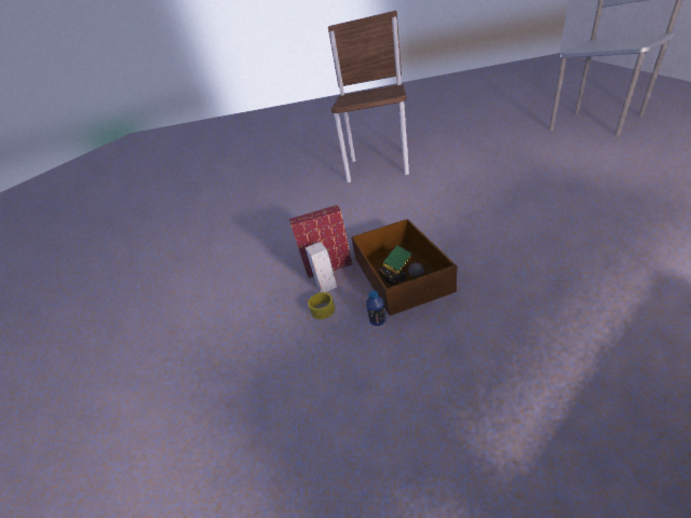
Question: which is nearer, the box seen at column 321, row 267 or pixel column 335, row 485
A: pixel column 335, row 485
B: the box seen at column 321, row 267
Answer: A

Question: Could you estimate how far the sponge seen at column 396, row 259 is from the camera?
A: 1.26 m
B: 0.87 m
C: 0.60 m
Answer: A

Question: Which of pixel column 306, row 284 and the bottle seen at column 376, row 309 is the camera farther from?
A: pixel column 306, row 284
B: the bottle seen at column 376, row 309
Answer: A

Question: Check the photo: how much farther is pixel column 163, row 198 than pixel column 378, row 253?
A: 1.64 m
B: 1.14 m
Answer: B

Question: How far is pixel column 241, row 375 from me, looking through this camera?
A: 0.32 m
B: 0.58 m
C: 1.04 m
Answer: C

Question: How far away does pixel column 414, row 302 sit from the point where this was shot?
A: 1.12 m
B: 0.57 m
Answer: A

Question: Compute the norm of the vector from the sponge seen at column 396, row 259 to the bottle seen at column 376, row 309.
A: 0.28 m
B: 0.15 m
Answer: A

